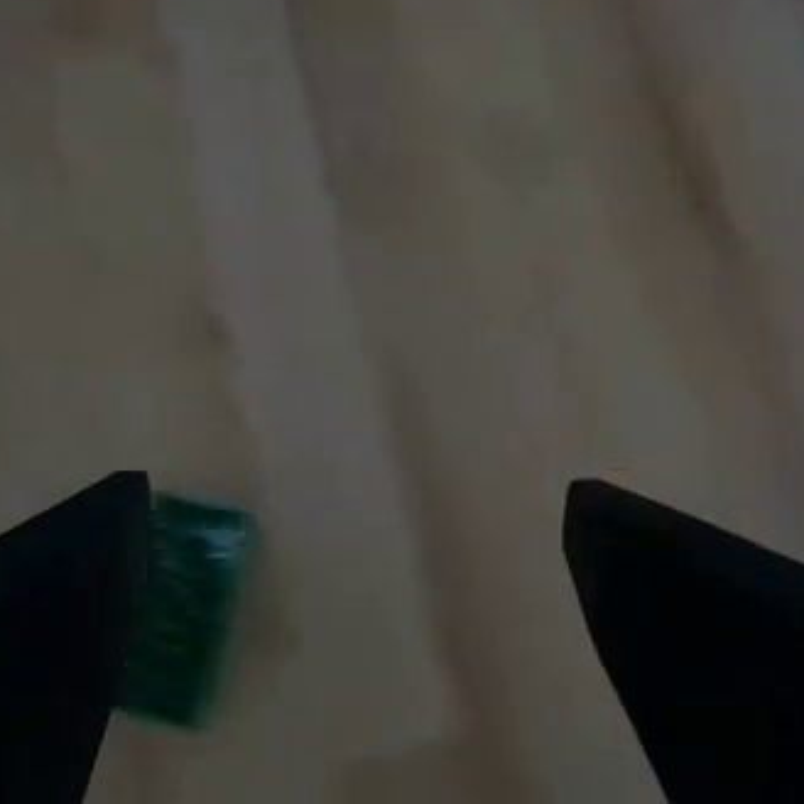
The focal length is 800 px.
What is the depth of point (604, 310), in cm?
27.8
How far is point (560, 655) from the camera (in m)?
0.249
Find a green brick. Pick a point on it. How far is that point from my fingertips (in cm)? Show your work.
Where the fingertips would meet: pixel (368, 501), depth ≈ 10.9 cm
Green brick: pixel (182, 640), depth ≈ 23.0 cm
Ahead = object depth − fingertip depth = 23.0 − 10.9 = 12.1 cm
Right of the fingertips ≈ -4.2 cm
Down from the fingertips ≈ 6.1 cm
Total distance = √(ahead² + right² + down²) = √(12.1² + (-4.2)² + 6.1²) = 14.2 cm
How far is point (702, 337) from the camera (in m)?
0.275
